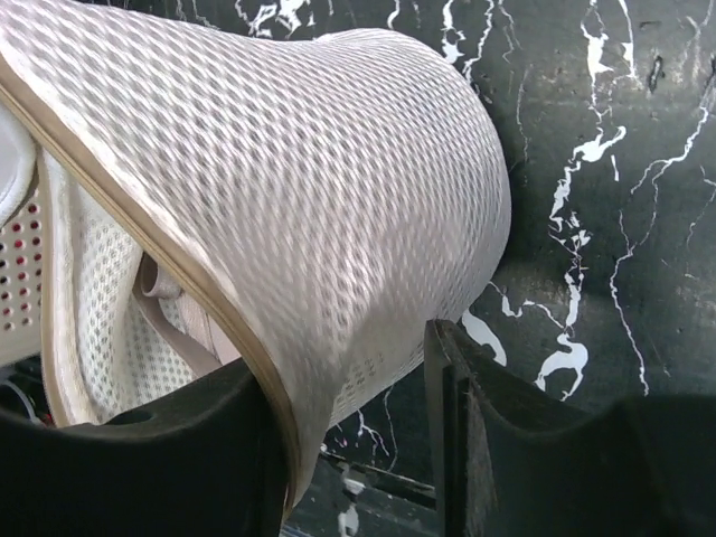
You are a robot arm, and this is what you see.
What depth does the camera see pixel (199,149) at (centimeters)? 10.4 cm.
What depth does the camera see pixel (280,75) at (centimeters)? 12.8 cm.
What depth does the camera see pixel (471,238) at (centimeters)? 18.0 cm.
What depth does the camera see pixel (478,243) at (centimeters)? 18.7 cm.
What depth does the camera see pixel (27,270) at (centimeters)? 31.1 cm.
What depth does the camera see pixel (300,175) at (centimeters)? 11.8 cm.
